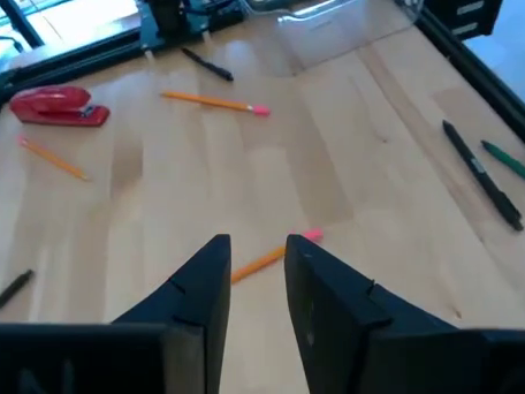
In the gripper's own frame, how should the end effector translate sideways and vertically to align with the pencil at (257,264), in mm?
right 21, down 145
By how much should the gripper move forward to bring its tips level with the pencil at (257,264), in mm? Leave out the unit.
236
